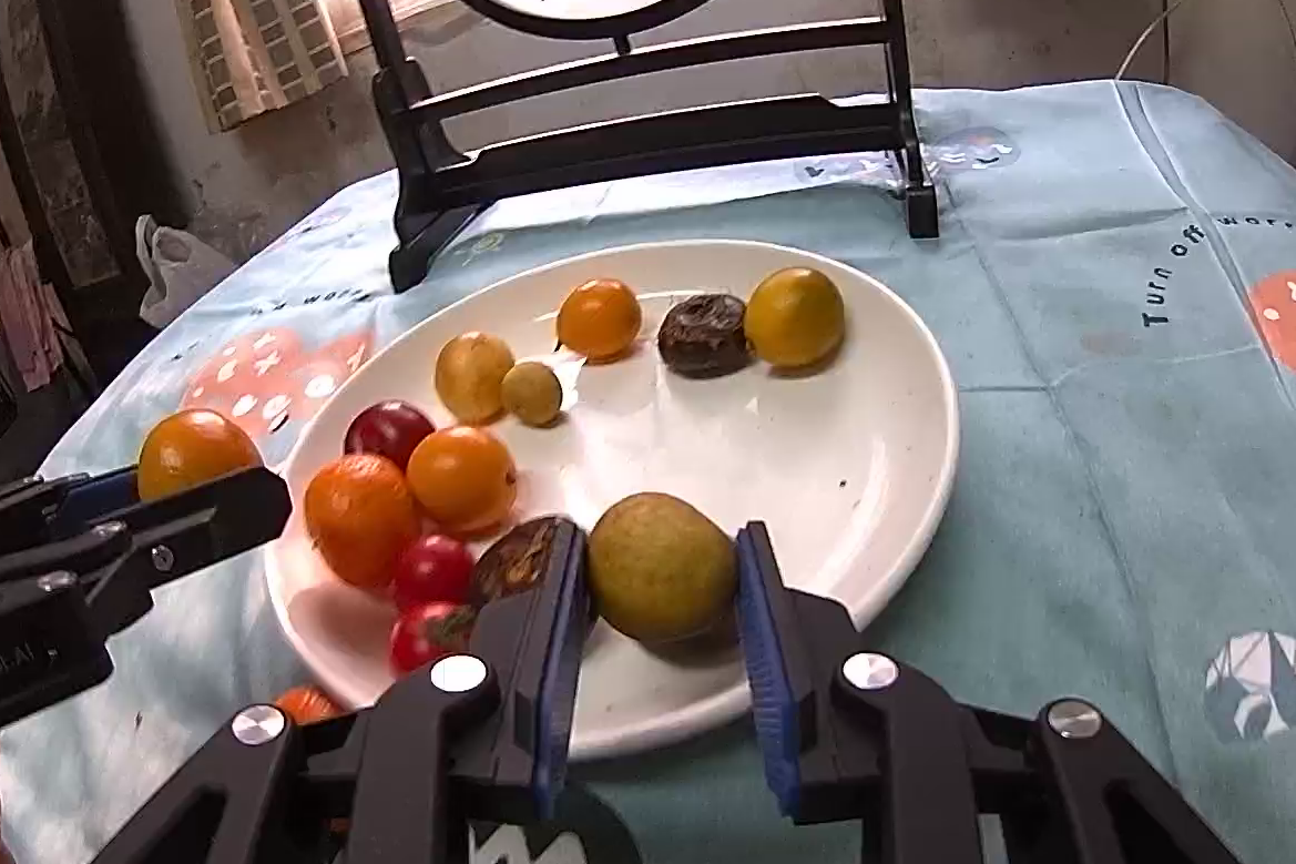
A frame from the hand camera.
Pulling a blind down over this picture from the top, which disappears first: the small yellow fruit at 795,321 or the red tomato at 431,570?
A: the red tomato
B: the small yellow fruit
B
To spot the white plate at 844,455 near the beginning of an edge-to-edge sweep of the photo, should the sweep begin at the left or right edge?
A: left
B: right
B
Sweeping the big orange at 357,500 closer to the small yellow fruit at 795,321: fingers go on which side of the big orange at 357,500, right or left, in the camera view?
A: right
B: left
B
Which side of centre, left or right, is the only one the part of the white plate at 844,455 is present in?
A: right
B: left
A
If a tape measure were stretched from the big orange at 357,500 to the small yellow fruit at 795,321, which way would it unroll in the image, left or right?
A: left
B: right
B
